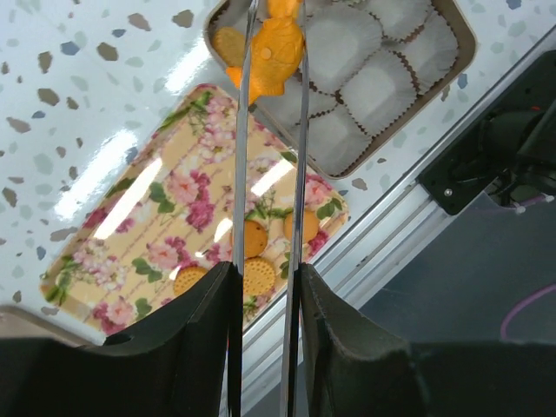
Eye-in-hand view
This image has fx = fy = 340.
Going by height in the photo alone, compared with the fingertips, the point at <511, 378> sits lower.
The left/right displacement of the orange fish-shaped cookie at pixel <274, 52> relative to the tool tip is 0.4 cm to the right.
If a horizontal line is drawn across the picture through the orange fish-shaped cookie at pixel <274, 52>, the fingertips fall below it.
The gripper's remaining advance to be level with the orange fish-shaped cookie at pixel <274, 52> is 11.4 cm.
